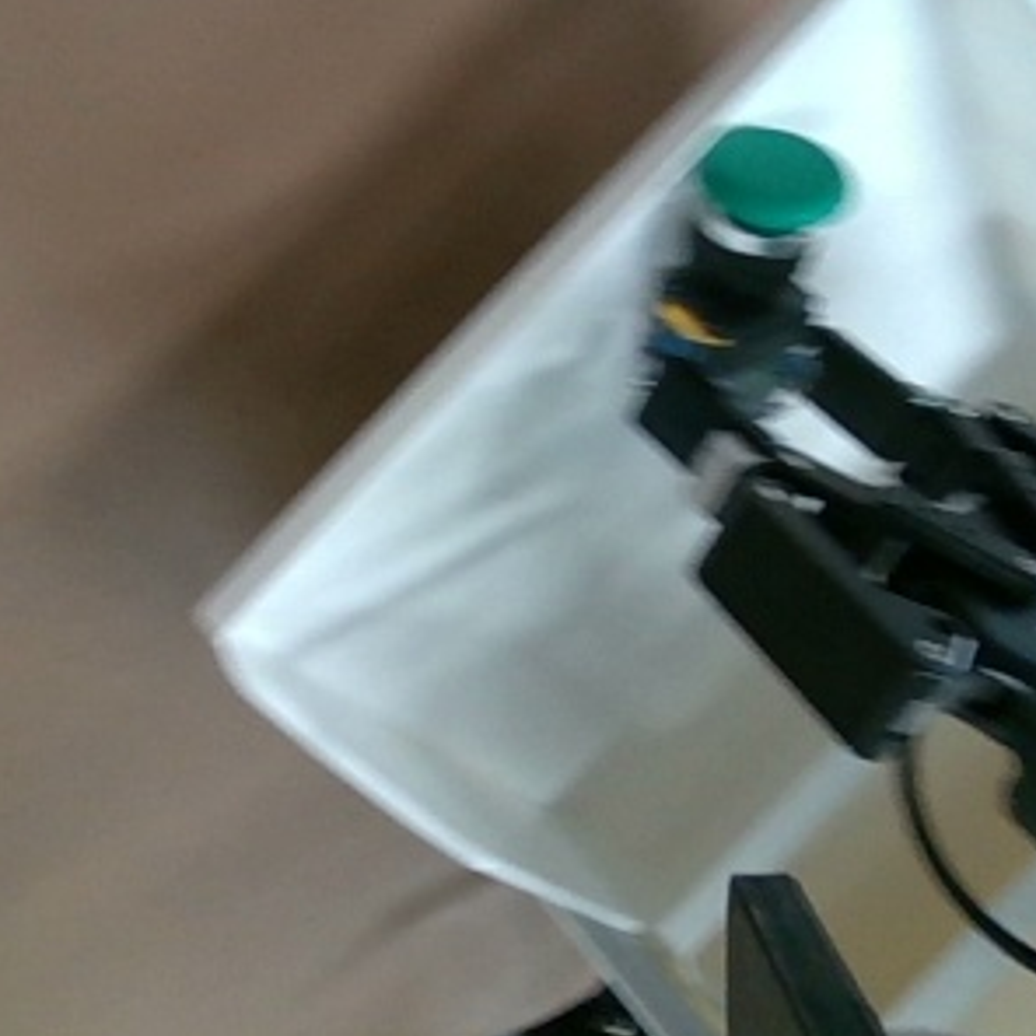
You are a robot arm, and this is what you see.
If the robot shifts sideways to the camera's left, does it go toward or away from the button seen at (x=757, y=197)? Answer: away from
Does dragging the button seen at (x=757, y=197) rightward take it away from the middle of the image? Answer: yes
